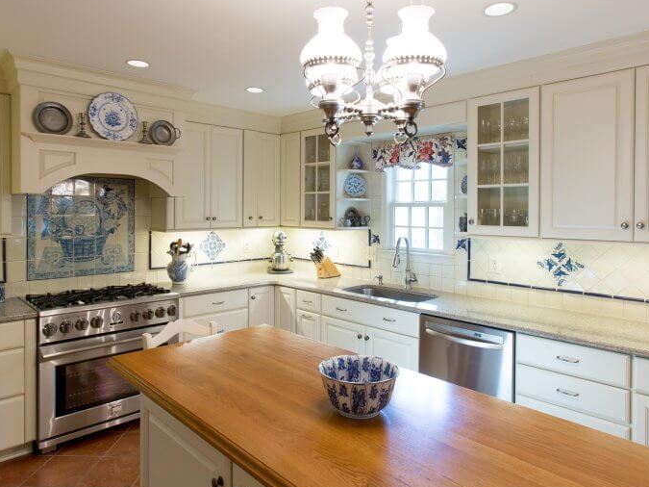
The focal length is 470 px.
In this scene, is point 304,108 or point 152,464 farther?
point 304,108

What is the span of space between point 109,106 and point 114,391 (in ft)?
6.45

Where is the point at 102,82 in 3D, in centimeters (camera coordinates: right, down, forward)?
(-152, -110, 318)

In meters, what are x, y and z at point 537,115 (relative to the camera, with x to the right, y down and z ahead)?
(1.28, -0.76, 2.83)

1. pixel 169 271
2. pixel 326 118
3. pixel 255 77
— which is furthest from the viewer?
pixel 169 271

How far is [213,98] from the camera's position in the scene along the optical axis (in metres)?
3.88

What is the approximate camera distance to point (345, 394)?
4.53ft

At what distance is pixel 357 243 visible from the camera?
14.3 feet

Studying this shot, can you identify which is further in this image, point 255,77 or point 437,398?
point 255,77

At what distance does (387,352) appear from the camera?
3.32 metres

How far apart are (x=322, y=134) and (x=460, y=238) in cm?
156

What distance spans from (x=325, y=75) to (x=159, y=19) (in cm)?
132

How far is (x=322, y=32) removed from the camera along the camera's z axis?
1.49 m

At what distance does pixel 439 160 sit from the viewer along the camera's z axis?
3.62 meters

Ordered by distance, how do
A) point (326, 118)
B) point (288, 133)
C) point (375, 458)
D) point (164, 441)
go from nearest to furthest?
point (375, 458) → point (326, 118) → point (164, 441) → point (288, 133)

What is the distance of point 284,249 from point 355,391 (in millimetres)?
3431

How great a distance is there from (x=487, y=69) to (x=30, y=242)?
336 centimetres

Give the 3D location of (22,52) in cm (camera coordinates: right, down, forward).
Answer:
(-179, -113, 275)

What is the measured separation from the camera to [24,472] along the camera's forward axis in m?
2.77

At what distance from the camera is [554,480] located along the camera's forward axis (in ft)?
3.61

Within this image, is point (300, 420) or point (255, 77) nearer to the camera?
point (300, 420)

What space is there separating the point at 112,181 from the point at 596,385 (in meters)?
3.54

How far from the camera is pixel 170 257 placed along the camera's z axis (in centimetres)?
409
